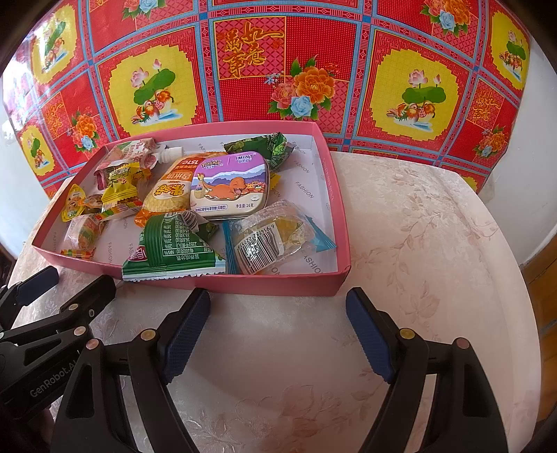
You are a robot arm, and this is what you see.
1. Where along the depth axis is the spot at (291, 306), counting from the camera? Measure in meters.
0.116
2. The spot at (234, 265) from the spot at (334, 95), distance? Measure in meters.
0.185
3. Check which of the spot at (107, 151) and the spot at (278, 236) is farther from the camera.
spot at (107, 151)
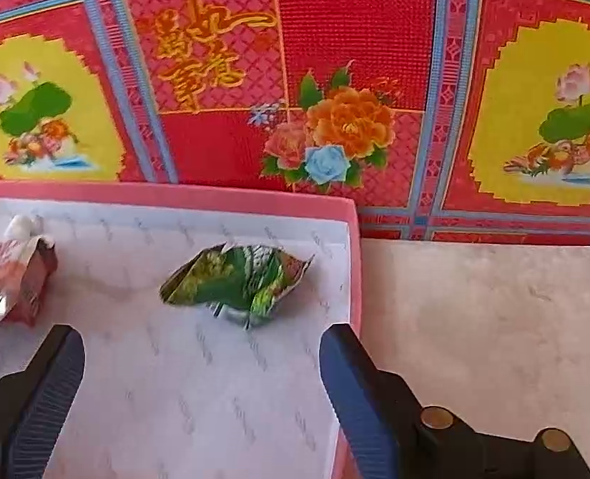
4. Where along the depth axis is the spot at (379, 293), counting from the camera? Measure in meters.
0.226
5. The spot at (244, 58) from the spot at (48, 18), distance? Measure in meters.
0.093
